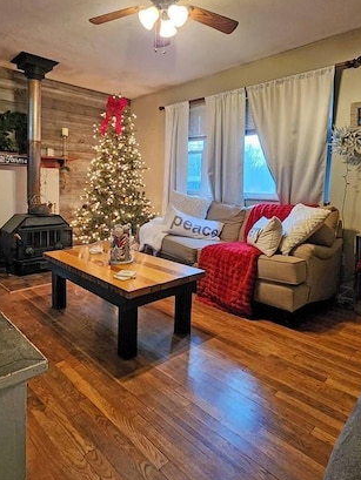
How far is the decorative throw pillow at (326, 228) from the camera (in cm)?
286.3
